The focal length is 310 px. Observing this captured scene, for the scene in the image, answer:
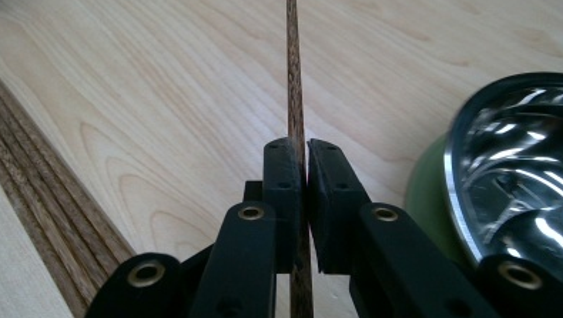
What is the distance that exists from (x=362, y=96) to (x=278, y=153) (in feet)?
0.428

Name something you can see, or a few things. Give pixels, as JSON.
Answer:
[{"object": "single dark wooden chopstick", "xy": [294, 70]}]

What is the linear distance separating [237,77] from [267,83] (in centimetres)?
2.1

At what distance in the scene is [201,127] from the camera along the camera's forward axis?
18.8cm

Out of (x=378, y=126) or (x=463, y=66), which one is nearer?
(x=378, y=126)

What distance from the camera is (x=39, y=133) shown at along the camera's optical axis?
17.7cm

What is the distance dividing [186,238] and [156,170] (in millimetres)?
44

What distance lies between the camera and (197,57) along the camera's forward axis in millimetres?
212

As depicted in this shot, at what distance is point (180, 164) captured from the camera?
0.176 m

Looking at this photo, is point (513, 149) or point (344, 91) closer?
point (513, 149)

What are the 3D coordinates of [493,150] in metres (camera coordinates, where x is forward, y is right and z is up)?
(0.162, 0.110, 0.004)

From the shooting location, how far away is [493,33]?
0.242m

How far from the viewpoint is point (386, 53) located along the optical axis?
0.739 ft

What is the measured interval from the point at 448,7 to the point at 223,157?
0.222 m

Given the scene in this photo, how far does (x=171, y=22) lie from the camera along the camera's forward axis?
0.744ft

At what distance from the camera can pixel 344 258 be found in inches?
3.22

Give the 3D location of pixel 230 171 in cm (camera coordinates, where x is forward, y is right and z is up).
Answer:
(17.6, -2.9, -0.7)

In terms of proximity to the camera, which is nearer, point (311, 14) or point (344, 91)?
point (344, 91)
